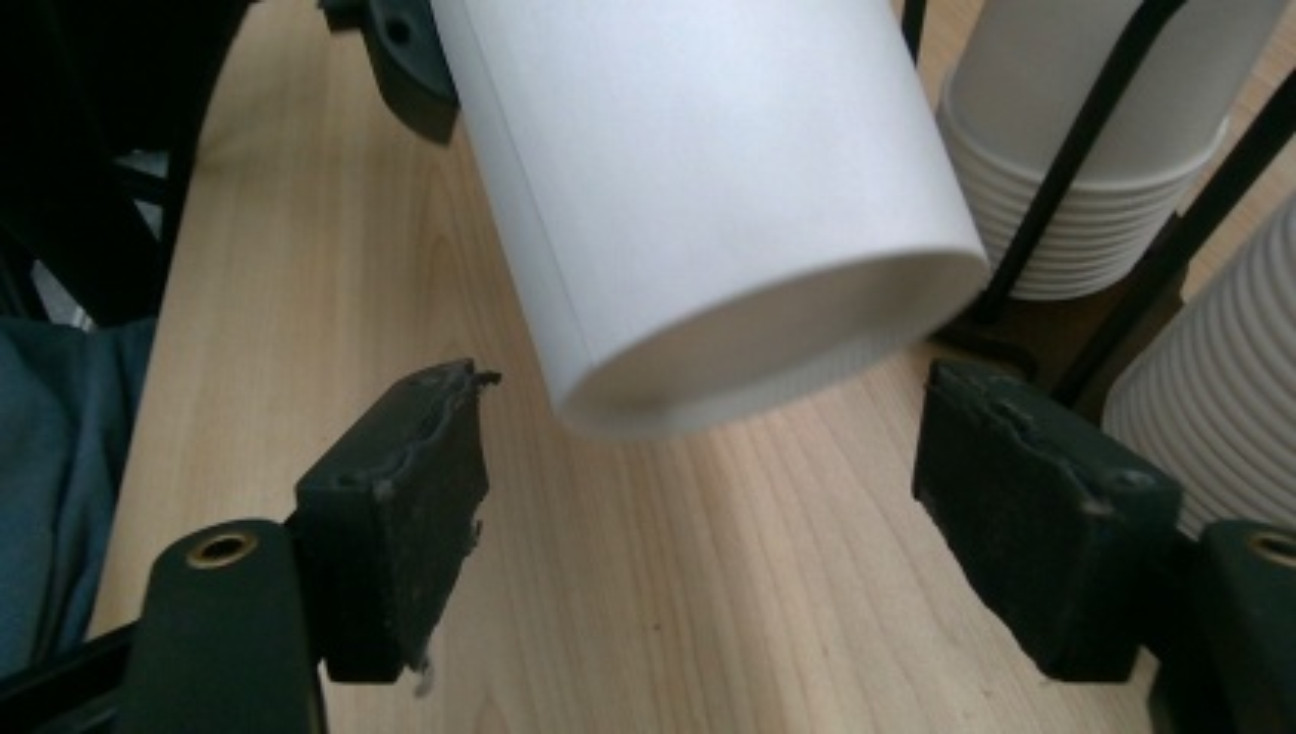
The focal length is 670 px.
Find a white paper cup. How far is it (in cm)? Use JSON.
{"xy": [735, 221], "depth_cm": 7.2}
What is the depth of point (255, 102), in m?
0.364
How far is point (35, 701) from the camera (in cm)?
5.7
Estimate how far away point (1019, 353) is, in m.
0.214
